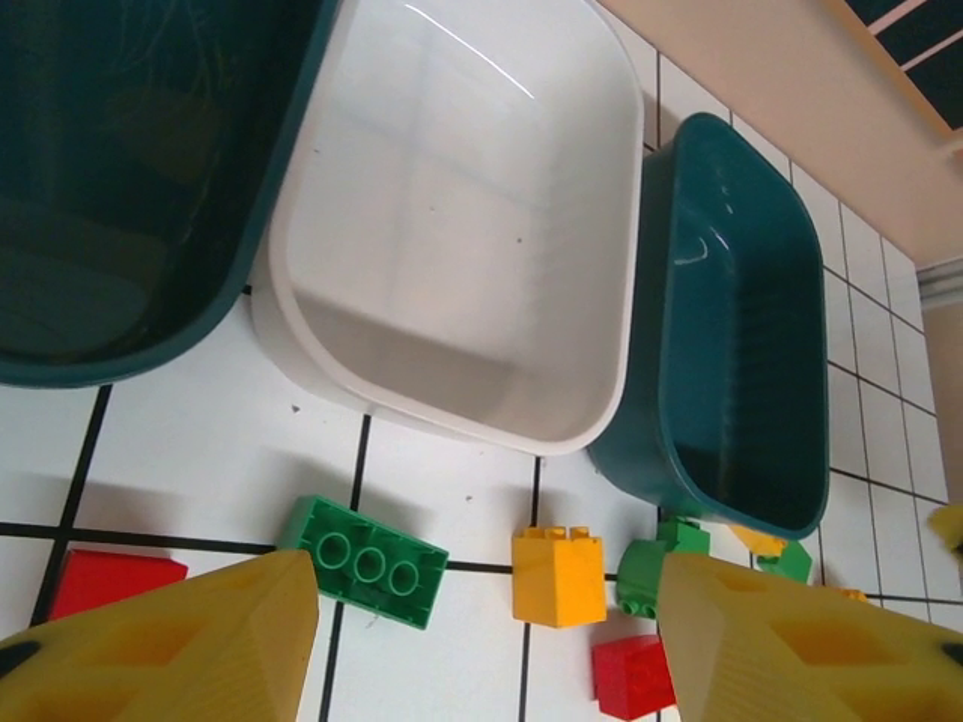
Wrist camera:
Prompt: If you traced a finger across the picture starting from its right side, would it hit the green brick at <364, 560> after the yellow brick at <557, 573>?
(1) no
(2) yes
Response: (2) yes

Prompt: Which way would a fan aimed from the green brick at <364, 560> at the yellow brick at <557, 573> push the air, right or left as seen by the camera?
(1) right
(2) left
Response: (1) right

